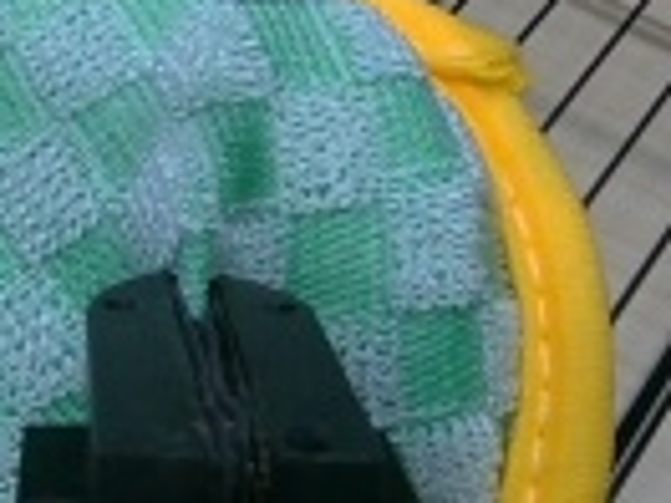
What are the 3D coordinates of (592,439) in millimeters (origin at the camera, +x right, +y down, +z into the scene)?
(25, 19, 118)

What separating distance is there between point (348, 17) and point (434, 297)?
0.110 feet

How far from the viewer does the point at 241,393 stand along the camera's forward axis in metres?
0.087

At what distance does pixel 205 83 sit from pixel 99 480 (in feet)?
0.177

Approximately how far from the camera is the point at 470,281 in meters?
0.114

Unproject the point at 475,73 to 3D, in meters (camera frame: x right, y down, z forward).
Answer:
(0.016, -0.022, 0.145)

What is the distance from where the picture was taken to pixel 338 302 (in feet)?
0.375

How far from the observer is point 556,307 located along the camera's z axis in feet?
0.400

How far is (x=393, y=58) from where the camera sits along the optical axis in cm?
12.2

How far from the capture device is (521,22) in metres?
0.342

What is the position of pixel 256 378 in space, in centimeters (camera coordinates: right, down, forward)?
(-0.6, 1.0, 8.6)

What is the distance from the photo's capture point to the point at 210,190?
0.112 metres

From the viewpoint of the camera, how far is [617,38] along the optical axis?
0.342m

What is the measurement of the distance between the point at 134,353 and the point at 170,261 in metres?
0.022

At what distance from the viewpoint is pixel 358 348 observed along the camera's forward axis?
0.113 metres

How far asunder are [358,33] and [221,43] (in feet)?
0.050

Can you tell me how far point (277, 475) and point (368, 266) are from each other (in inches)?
1.64
